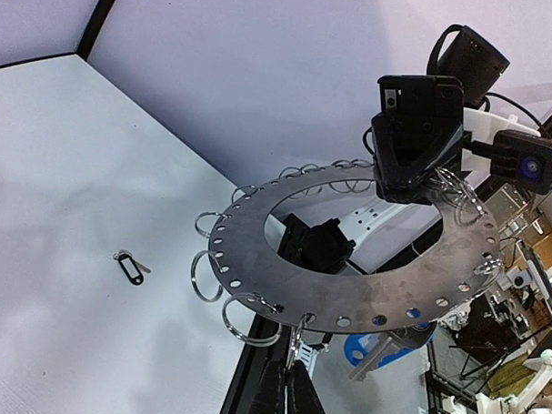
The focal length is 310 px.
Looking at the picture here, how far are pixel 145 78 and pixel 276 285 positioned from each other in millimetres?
734

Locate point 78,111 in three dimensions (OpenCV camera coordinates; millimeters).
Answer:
(-394, -191, 518)

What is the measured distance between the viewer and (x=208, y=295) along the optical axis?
0.455 meters

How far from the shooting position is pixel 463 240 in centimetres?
12.4

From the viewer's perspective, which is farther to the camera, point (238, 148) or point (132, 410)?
point (238, 148)

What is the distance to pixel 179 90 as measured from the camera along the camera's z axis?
26.80 inches

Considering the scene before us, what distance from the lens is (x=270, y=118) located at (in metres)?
0.672

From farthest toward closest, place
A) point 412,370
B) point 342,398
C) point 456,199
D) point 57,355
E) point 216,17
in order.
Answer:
point 412,370 > point 216,17 > point 342,398 > point 57,355 > point 456,199

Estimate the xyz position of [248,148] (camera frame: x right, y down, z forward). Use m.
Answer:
(-0.063, -0.135, 0.715)

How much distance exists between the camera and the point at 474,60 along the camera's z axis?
0.210m

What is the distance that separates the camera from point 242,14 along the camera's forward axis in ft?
1.880

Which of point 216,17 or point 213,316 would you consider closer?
point 213,316

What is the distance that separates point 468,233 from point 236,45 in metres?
0.625

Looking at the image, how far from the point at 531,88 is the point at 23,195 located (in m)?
0.967

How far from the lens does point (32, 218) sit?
0.328 m

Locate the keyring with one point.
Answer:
[235, 329]

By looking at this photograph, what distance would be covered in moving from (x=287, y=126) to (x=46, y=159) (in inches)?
19.13

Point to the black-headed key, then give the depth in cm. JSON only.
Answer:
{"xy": [129, 267], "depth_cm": 39.1}

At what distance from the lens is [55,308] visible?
11.21 inches
